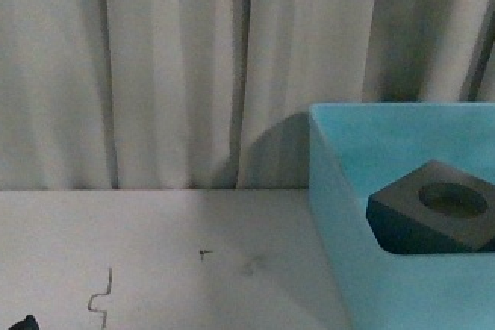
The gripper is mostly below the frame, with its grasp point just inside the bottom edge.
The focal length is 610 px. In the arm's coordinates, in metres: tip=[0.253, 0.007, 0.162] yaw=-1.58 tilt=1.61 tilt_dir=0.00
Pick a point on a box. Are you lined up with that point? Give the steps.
Box: at (463, 297)
Spot straight below the gripper: below the image
Error right in the image ≈ 0.150 m
Error up in the image ≈ 0.227 m
Image right, in the arm's axes = (cos(yaw), sin(yaw)) = (cos(-1.58), sin(-1.58)) = (-0.009, -1.000)
Image up, in the arm's axes = (-sin(yaw), cos(yaw)) = (1.000, -0.009)
Move = error right × image right + error up × image up = 0.150 × (-0.009, -1.000) + 0.227 × (1.000, -0.009) = (0.226, -0.152) m
Target = tip + move = (0.253, 0.007) + (0.226, -0.152) = (0.479, -0.145) m
Length of the move = √(0.226² + (-0.152)²) = 0.272 m
Lined up (within 0.02 m)? 0.272 ≥ 0.02, so no
